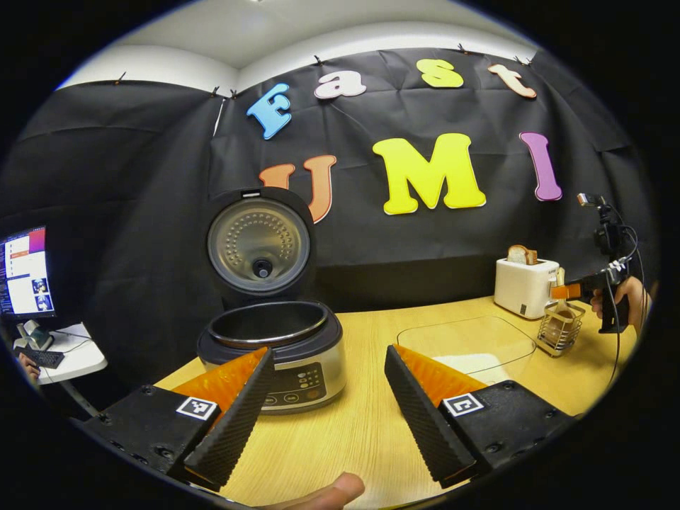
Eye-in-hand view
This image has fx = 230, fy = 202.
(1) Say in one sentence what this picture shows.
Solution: A fisheye view from a gripper shows a wooden table with an open rice cooker and a toaster, in front of a black curtain decorated with colourful letters.
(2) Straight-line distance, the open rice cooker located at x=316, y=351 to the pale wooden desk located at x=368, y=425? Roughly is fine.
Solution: 14 cm
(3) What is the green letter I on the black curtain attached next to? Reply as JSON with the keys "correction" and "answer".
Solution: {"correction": "The letter I is purple, not green.", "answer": "It is next to the yellow letter M."}
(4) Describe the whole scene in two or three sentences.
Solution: Two black and orange gripper jaws reach over a light wooden table that holds an open rice cooker, a white toaster with bread in it, a clear sheet or board and a wire basket. Behind the table, black curtains carry colourful letters spelling "Fast UMI". A lit screen is at the left, and a hand holds a black device at the right.
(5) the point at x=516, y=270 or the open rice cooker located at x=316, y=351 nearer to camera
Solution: the open rice cooker located at x=316, y=351
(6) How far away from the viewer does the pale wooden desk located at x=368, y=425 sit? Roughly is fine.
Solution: 20 cm
